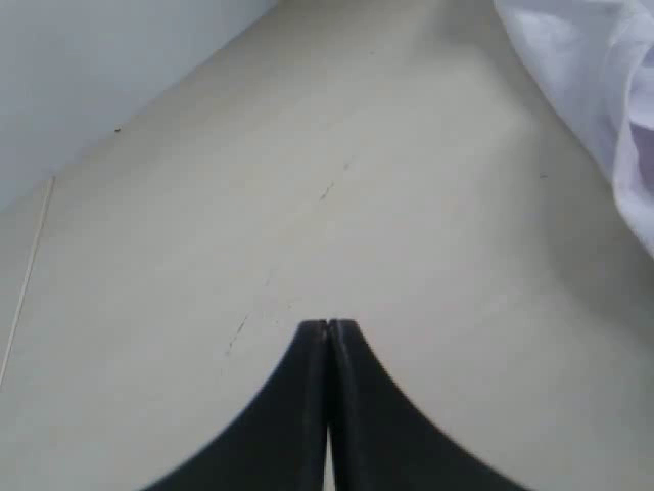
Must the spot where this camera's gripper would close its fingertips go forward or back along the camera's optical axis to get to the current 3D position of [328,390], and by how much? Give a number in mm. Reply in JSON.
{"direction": "back", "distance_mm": 24}

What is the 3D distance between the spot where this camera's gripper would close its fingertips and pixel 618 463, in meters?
0.141

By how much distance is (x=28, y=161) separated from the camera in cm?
67.3

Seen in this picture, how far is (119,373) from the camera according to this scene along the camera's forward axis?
381mm

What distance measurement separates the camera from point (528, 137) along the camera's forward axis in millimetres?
299

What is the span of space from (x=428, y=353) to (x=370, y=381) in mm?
177

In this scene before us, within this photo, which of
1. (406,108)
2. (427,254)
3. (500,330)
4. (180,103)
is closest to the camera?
(500,330)

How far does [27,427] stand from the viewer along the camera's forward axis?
40.5cm

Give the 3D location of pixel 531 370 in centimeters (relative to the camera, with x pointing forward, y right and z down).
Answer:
(22.4, 9.1, 6.5)

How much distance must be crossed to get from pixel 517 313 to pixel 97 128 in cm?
60.1

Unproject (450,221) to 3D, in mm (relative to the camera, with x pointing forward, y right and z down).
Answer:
(295, 73, -1)

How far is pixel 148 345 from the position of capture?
0.381 meters

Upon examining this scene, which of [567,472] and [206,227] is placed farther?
[206,227]

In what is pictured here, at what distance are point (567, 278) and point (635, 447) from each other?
0.076 meters

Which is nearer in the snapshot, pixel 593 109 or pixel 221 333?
pixel 593 109

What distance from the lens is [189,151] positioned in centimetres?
52.8

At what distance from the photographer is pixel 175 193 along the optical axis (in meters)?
0.492

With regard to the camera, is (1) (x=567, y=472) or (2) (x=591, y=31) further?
(2) (x=591, y=31)

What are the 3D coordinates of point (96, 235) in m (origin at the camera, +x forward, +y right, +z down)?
(0.531, -0.240, 0.014)

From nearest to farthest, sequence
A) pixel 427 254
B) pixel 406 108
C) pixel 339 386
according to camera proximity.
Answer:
pixel 339 386
pixel 427 254
pixel 406 108

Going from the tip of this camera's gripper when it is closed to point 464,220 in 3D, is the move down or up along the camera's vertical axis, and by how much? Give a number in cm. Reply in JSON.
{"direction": "up", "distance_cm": 3.3}

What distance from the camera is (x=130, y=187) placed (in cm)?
55.6

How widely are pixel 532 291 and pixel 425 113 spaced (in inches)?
6.45

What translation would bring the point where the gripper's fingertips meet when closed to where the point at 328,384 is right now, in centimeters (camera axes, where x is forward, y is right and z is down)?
(-2.4, -0.1, -0.1)

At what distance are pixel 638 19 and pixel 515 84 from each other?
0.081 metres

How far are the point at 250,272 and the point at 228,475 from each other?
12.13 inches

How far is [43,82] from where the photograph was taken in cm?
60.9
